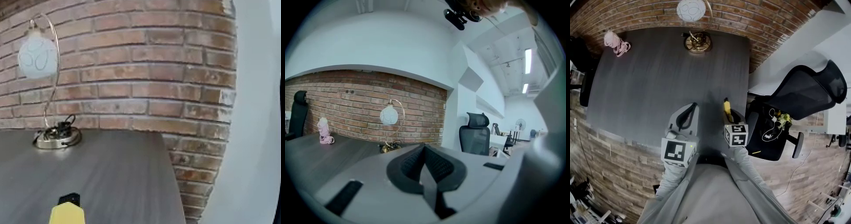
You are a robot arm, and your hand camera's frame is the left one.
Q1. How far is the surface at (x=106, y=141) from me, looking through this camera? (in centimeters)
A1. 48.0

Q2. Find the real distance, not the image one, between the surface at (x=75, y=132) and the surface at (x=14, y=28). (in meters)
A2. 0.547

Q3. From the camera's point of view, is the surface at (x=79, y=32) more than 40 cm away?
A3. yep

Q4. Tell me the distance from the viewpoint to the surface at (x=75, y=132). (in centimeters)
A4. 47.7

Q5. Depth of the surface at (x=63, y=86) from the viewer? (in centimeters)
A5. 59.0

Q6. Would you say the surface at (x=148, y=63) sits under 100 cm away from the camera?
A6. yep

